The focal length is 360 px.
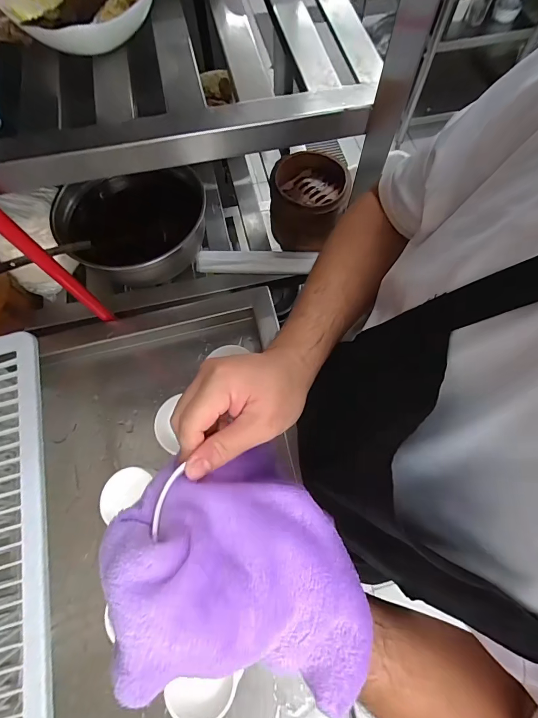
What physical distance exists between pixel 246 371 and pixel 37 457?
0.366 m

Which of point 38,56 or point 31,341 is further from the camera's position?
point 31,341

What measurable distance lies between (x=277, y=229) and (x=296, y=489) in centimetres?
51.8

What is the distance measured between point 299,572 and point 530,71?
34.6cm

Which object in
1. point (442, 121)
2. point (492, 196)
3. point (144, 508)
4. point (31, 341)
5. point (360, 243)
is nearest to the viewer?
point (492, 196)

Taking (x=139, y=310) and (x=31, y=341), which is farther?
(x=139, y=310)

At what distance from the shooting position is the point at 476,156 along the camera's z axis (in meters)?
0.222

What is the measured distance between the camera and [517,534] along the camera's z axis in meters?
0.184

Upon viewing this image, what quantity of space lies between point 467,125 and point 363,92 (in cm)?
21.4

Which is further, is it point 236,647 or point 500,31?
point 500,31

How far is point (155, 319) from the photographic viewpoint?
24.89 inches

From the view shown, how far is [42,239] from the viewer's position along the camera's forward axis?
1.980 feet

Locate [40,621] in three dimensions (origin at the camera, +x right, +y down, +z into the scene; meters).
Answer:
(-0.247, 0.283, 0.419)

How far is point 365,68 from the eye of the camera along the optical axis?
39.2 cm

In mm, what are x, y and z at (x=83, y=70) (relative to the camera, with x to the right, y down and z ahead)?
(-224, -350, 414)

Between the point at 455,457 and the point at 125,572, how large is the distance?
0.203 meters

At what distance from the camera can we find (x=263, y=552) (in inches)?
9.45

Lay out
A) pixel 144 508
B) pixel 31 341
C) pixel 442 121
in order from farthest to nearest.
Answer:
1. pixel 442 121
2. pixel 31 341
3. pixel 144 508

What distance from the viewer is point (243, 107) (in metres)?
0.380

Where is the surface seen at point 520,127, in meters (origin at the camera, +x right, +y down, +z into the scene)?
(0.149, -0.138, 0.198)

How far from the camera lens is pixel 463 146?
22.9 centimetres

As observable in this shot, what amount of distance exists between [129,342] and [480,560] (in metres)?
0.576

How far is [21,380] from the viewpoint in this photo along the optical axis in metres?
0.503
